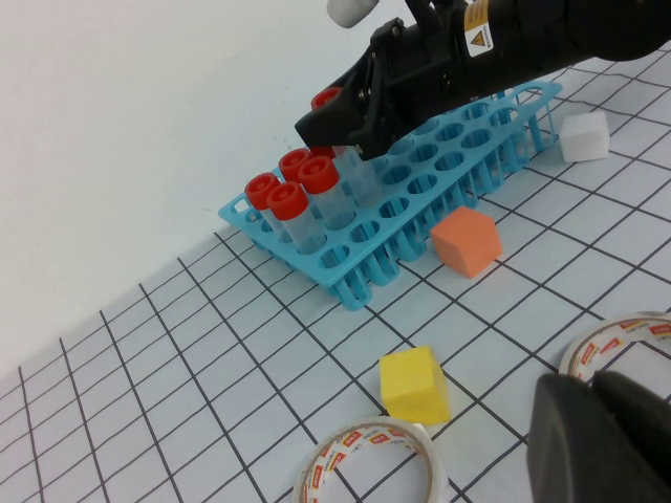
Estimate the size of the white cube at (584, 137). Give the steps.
Real span ≈ 4.0 cm
Opposite edges: (581, 114), (588, 159)
Apparent span = √((588 − 581)² + (159 − 114)²) = 46 px
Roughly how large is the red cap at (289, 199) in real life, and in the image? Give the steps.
Real span ≈ 2.9 cm
Opposite edges: (271, 209), (304, 192)
Apparent span = √((304 − 271)² + (209 − 192)²) = 37 px
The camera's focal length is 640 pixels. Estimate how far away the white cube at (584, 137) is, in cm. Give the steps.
Depth = focal length × real span ÷ apparent span = 640 × 4.0 ÷ 46 = 55.7 cm
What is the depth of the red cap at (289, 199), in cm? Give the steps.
Depth = focal length × real span ÷ apparent span = 640 × 2.9 ÷ 37 = 50.2 cm
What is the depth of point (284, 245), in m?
0.536
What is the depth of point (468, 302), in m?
0.473
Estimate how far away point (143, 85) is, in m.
0.614
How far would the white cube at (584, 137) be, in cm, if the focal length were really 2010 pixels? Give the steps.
Depth = focal length × real span ÷ apparent span = 2010 × 4.0 ÷ 46 = 174.8 cm
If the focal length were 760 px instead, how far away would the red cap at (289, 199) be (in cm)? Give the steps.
Depth = focal length × real span ÷ apparent span = 760 × 2.9 ÷ 37 = 59.6 cm
